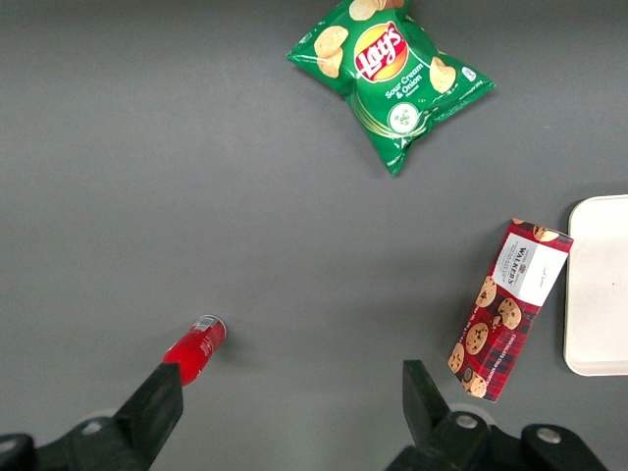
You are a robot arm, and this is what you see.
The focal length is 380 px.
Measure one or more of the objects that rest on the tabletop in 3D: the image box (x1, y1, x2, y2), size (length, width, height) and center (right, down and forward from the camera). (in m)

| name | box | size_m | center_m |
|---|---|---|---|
| red cookie box | [448, 219, 573, 401] | [0.233, 0.052, 0.091] | [0.256, 0.097, 0.514] |

